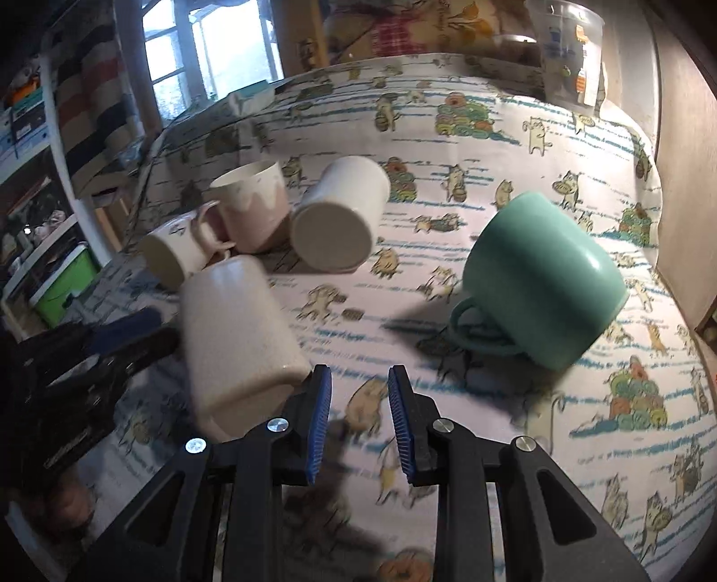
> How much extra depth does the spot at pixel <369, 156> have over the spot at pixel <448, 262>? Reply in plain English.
The front-to-back separation from the spot at pixel <448, 262> back to the spot at pixel <369, 156> is 9.1 cm.
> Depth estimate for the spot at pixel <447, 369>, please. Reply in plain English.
The spot at pixel <447, 369> lies at roughly 16.4 cm from the camera.
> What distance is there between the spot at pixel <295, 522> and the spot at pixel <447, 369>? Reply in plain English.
The real-world distance between the spot at pixel <295, 522> and the spot at pixel <447, 369> is approximately 12.9 cm.
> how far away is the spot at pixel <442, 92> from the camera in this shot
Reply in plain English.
The spot at pixel <442, 92> appears at a camera distance of 25.5 cm.
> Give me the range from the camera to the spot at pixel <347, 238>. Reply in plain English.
Relative to the camera, the spot at pixel <347, 238> sits at a depth of 22.3 cm.
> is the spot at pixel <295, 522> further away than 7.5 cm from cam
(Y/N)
Y.
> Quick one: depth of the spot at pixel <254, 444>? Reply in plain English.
Measured from the camera, the spot at pixel <254, 444> is 6.7 cm away.
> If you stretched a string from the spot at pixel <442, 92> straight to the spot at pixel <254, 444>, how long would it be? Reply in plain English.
A straight line from the spot at pixel <442, 92> to the spot at pixel <254, 444> would be 37.7 cm long.
